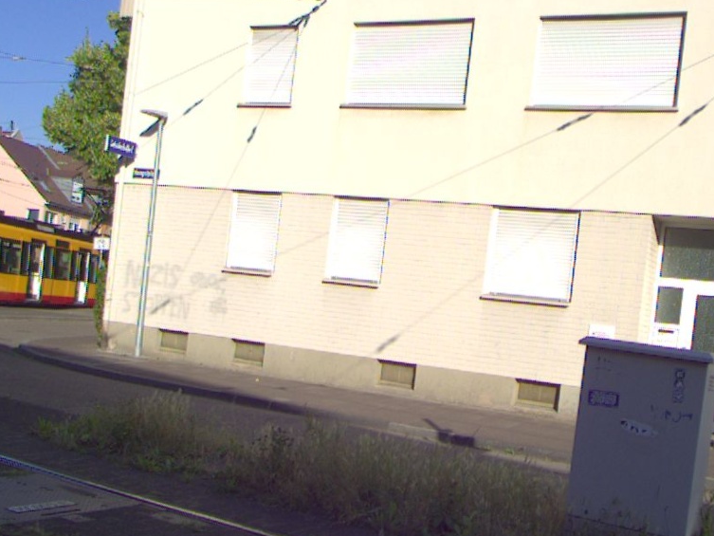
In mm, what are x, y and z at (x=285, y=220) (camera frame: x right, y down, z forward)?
(-1278, -818, 17386)

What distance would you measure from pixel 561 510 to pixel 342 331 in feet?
33.9

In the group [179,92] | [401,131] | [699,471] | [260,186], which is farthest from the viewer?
[179,92]

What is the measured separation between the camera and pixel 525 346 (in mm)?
14885

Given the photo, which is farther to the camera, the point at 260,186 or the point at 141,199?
the point at 141,199

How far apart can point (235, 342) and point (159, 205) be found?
124 inches

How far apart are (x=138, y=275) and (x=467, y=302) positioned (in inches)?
281

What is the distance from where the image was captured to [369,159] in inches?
653

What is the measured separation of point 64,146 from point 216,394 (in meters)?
26.9

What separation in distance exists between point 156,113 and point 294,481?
41.8ft

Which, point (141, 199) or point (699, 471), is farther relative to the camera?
point (141, 199)

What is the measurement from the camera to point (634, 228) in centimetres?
1421

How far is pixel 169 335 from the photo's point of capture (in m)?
18.6

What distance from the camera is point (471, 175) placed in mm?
15617

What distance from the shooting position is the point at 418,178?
52.8ft

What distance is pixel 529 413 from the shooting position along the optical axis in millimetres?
14784

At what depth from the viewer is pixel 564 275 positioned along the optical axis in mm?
14779

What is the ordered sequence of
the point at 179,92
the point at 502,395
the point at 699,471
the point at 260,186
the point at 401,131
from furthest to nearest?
the point at 179,92, the point at 260,186, the point at 401,131, the point at 502,395, the point at 699,471

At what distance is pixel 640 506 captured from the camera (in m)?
5.77

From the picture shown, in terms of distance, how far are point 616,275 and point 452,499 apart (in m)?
8.71

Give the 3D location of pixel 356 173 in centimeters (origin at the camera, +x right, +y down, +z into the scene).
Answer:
(1, -160, 1671)

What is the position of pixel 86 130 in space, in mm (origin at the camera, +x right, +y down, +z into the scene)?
(-10737, -5222, 38888)
